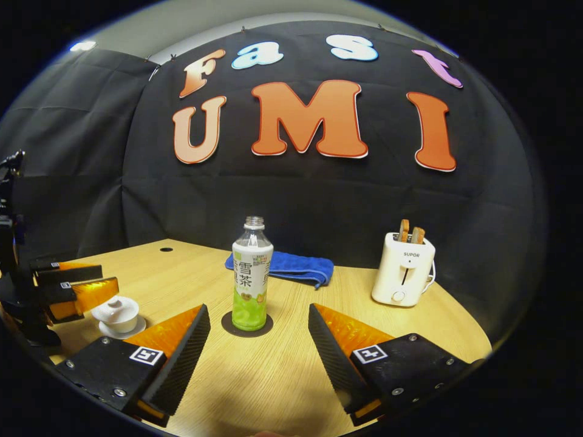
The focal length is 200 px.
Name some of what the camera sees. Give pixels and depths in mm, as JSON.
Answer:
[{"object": "white toaster", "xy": [403, 270], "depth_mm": 330}, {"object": "lidded teacup", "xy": [117, 312], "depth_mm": 154}, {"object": "bottle", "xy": [251, 276], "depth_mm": 244}]

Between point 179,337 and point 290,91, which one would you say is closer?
point 179,337

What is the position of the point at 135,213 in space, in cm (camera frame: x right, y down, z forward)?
(-75.0, -3.6, 71.6)

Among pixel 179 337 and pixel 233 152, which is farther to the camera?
pixel 233 152

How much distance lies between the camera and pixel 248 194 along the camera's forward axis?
597 mm

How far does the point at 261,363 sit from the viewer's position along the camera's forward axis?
192 millimetres

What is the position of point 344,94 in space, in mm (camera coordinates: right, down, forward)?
(179, -414, 453)

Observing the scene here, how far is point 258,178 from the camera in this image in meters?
0.577

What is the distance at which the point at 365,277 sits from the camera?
51.9cm

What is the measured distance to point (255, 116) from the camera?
54.0 cm

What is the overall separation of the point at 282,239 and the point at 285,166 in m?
0.250

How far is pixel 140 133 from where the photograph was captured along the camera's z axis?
0.678m

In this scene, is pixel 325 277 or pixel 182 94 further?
pixel 182 94

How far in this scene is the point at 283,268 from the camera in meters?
0.506

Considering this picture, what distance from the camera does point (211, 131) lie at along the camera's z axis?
58.5 centimetres

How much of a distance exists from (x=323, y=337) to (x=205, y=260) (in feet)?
1.820

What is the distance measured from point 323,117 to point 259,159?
9.65 inches

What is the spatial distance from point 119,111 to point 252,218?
113.6 centimetres
